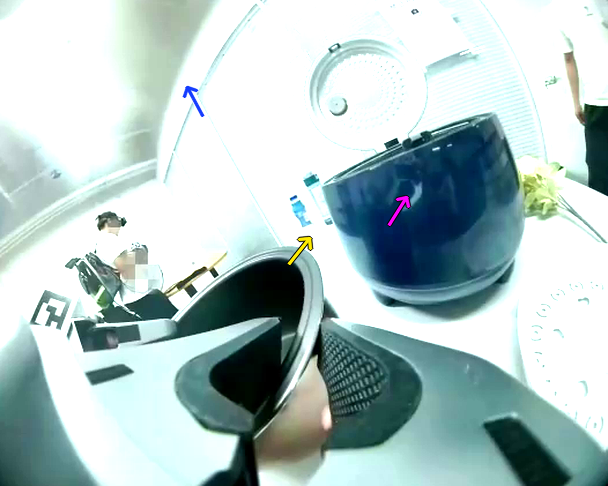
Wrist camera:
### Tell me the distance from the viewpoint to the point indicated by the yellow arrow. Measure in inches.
~31.3 inches

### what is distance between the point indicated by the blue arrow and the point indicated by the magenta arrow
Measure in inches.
~94.9 inches

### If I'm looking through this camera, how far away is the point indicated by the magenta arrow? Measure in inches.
~5.5 inches

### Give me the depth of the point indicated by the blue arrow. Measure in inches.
~49.5 inches

